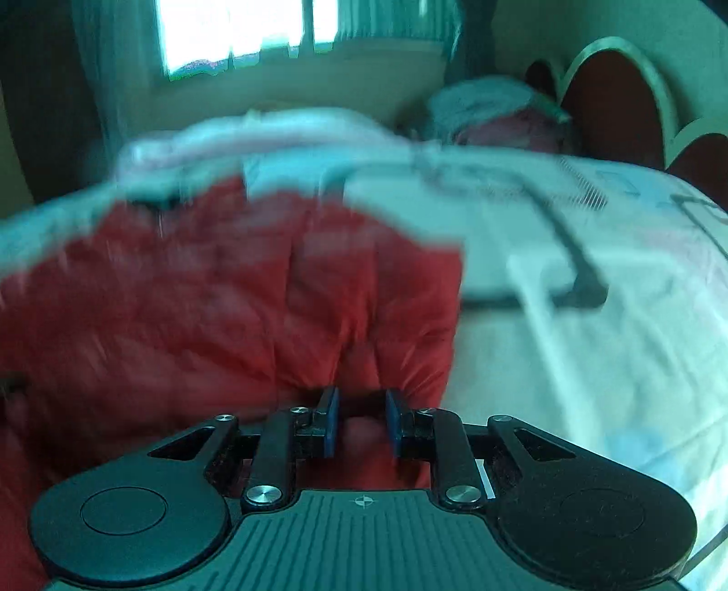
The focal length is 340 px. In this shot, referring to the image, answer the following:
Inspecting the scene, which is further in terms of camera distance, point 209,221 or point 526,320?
point 209,221

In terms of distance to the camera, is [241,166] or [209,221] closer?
[209,221]

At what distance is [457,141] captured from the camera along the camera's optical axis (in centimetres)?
105.6

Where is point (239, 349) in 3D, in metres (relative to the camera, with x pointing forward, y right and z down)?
(0.160, -0.062, 0.017)

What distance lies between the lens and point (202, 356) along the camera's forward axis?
0.541ft

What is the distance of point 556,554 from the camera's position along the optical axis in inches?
1.47

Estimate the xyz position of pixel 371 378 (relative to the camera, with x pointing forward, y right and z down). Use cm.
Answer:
(14.4, 0.3, 2.7)

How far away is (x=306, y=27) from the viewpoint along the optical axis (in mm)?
1226

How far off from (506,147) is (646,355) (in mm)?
1047

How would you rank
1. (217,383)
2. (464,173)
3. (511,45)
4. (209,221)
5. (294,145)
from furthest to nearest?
1. (511,45)
2. (294,145)
3. (464,173)
4. (209,221)
5. (217,383)

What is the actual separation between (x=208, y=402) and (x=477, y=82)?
162.0 cm

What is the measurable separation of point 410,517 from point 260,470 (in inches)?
1.32

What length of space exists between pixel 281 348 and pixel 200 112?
71.28 inches

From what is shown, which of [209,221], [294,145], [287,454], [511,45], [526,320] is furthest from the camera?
[511,45]

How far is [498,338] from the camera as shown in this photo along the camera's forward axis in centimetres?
20.4

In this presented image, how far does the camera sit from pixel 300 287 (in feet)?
0.639

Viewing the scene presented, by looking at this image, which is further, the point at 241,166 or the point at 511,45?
the point at 511,45

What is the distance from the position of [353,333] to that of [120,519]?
0.448 ft

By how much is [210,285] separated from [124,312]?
2.60 inches

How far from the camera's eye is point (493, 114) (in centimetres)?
100.8

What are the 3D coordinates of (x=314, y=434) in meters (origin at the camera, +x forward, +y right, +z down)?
(0.095, -0.015, 0.034)

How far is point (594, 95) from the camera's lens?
0.899 metres

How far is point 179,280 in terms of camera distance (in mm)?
205
